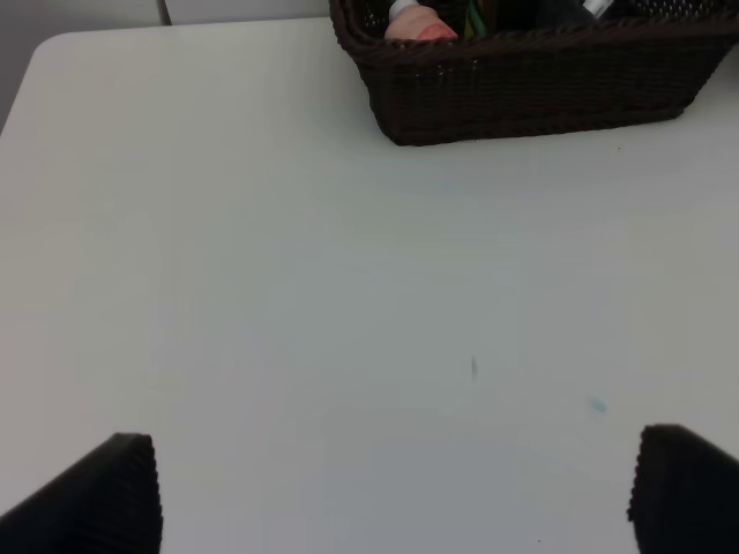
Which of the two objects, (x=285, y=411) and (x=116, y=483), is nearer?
(x=116, y=483)

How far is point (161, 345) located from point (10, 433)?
89mm

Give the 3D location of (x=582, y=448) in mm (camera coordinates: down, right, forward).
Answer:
(89, 110, 374)

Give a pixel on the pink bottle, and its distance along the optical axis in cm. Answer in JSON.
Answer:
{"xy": [419, 24], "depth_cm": 48.7}

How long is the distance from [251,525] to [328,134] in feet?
0.98

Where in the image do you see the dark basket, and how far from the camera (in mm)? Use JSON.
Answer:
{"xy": [530, 80], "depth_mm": 460}

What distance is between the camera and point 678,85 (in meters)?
0.48

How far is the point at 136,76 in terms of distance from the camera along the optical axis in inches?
22.75

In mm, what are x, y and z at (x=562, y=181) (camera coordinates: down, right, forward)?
(-71, 133, 500)

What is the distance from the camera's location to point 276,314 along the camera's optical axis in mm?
429

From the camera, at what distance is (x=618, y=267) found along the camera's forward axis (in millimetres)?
451

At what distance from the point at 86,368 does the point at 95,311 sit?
41mm

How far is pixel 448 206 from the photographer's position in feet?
1.59

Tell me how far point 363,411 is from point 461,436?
0.06 meters

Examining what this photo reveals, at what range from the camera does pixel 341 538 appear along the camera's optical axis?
1.135ft

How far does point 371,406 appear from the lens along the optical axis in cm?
39.0

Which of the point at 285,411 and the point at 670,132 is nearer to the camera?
the point at 285,411

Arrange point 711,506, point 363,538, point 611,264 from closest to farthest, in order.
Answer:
point 711,506 → point 363,538 → point 611,264

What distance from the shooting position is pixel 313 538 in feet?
1.14
